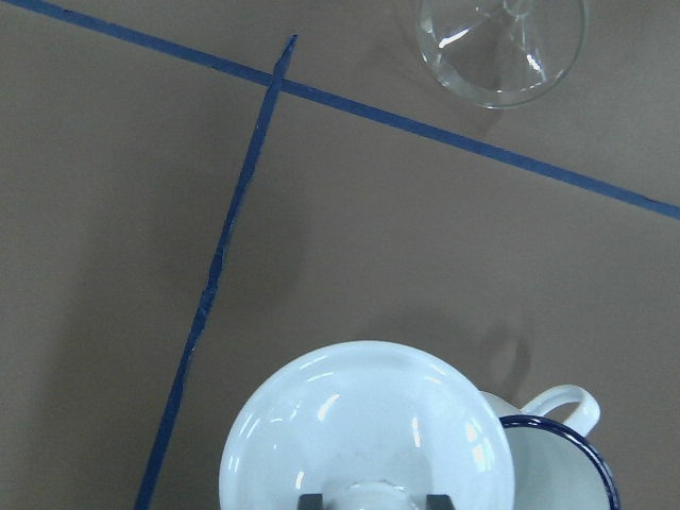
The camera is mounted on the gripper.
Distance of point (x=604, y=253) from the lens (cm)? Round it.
Roughly 38 cm.
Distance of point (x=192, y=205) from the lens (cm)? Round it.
Roughly 36 cm.
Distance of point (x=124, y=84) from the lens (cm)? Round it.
Roughly 37 cm.
